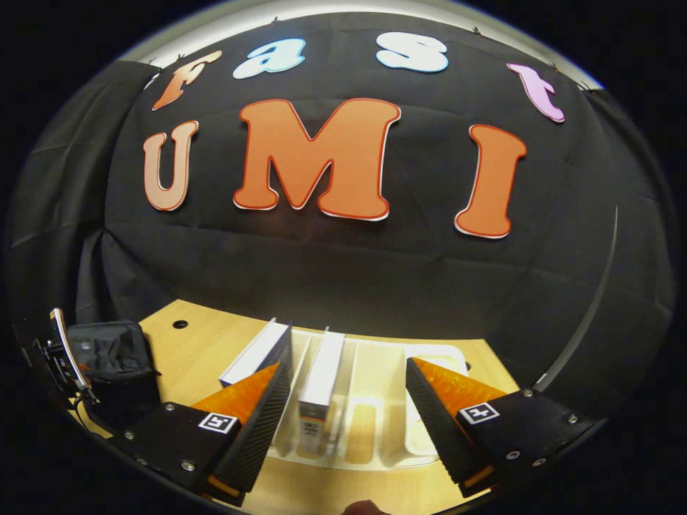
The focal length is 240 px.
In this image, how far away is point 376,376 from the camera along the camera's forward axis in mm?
378

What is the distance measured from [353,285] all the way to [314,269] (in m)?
0.11

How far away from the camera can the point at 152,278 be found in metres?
0.64

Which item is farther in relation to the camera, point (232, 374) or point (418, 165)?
point (418, 165)

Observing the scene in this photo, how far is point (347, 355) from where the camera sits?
14.37 inches

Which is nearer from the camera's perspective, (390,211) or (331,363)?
(331,363)

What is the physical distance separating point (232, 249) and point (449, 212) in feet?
1.79

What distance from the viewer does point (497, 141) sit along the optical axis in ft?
1.24

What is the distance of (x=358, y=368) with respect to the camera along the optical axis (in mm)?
376

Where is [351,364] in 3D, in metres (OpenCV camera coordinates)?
(0.015, 0.214, 0.364)

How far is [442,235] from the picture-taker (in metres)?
0.48

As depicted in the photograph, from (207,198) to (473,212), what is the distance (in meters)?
0.66

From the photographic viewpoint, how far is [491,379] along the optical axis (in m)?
0.40

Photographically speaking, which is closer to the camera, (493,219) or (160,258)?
(493,219)

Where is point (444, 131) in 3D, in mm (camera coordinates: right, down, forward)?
(221, -312, 392)

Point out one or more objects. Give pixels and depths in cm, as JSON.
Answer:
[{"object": "bookshelf", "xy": [379, 408], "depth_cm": 36.2}]

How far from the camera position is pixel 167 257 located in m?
0.59

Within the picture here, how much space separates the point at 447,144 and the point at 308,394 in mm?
551
